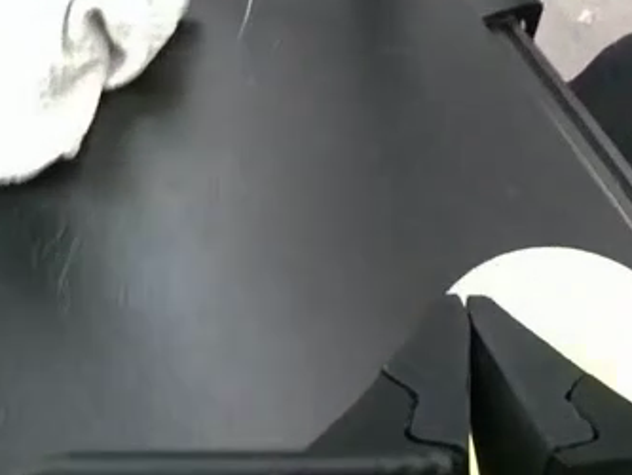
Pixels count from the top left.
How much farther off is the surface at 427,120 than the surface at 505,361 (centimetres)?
Close to 25.6 centimeters.

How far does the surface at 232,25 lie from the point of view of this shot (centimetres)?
Close to 38.1 centimeters.

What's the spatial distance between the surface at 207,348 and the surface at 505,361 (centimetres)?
Just about 23.0 centimeters.

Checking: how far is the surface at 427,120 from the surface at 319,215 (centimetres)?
It comes to 8.1 centimeters.

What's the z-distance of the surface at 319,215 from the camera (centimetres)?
Estimated at 31.4 centimeters.

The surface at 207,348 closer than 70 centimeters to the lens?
Yes

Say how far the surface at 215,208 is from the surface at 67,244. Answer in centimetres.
Around 7.4 centimeters.

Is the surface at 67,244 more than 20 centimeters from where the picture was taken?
Yes

